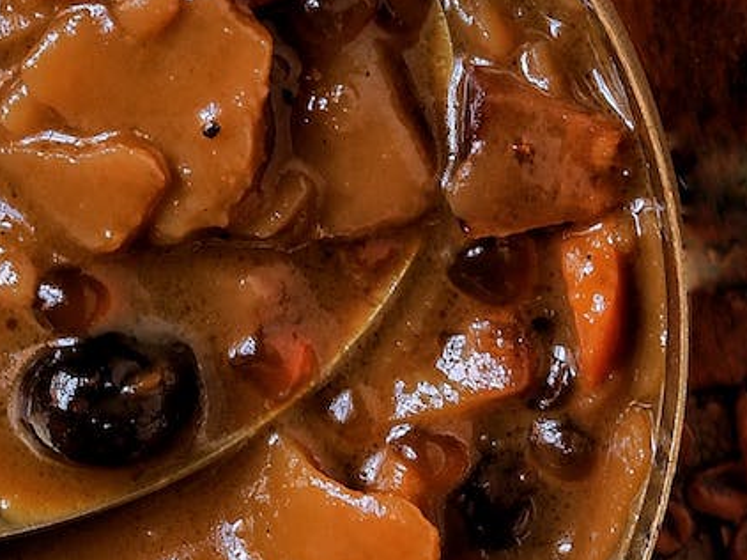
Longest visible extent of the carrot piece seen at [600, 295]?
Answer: 1.6 centimetres
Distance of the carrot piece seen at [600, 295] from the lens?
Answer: 30.5 centimetres
